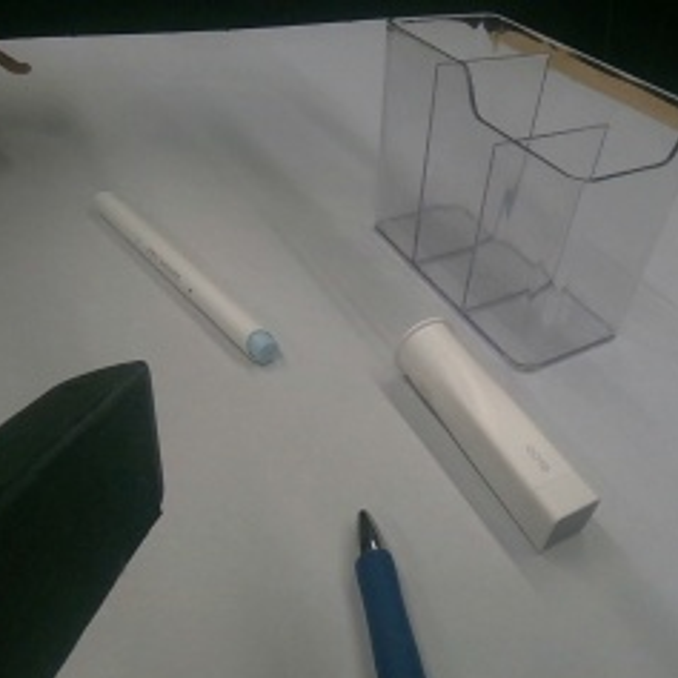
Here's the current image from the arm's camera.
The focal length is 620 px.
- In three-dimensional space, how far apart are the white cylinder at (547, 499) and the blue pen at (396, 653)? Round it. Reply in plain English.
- Estimated: 0.06 m.
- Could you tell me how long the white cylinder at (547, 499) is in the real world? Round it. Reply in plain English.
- 0.09 m, roughly.
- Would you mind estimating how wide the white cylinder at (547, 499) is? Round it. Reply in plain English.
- About 0.02 m, judging by the image.
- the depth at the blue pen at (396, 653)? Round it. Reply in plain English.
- Estimated at 0.16 m.
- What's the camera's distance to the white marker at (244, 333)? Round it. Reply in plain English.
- Roughly 0.24 m.
